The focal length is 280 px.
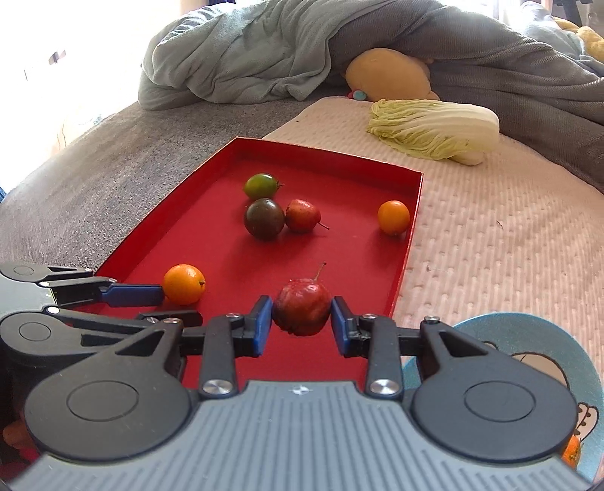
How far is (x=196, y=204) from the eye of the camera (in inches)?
12.35

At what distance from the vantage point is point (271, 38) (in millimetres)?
541

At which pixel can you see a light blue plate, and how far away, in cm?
(529, 340), 15.1 cm

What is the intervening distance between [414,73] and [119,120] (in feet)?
2.623

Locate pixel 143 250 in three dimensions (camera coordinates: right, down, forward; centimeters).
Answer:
(-16.2, 1.4, 26.0)

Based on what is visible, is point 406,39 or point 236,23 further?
point 236,23

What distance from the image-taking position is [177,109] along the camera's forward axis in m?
0.619

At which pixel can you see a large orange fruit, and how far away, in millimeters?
[184, 284], 206 millimeters

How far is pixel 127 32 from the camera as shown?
121.3 cm

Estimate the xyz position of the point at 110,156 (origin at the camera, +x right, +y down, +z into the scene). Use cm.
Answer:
(-40.5, -17.1, 48.5)

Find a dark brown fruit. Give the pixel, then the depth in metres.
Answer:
(264,218), 0.250 metres

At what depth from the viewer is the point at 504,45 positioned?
1.085ft

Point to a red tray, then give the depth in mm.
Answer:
(211, 242), 272 mm

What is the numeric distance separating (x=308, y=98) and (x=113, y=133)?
516 millimetres

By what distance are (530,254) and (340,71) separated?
0.505 m

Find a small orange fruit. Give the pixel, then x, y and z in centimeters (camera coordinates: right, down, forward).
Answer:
[393, 216], at (8.4, -1.9, 24.7)

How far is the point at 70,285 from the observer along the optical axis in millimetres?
144

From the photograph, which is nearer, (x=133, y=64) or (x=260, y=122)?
(x=260, y=122)

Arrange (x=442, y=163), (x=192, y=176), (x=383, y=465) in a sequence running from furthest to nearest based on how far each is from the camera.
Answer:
(x=442, y=163) > (x=192, y=176) > (x=383, y=465)

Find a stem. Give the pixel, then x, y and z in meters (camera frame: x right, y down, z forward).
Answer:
(319, 270), at (0.016, 0.029, 0.240)

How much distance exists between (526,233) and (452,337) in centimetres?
25.7

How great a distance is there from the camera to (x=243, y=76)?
1.771 feet

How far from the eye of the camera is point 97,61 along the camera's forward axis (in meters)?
1.148
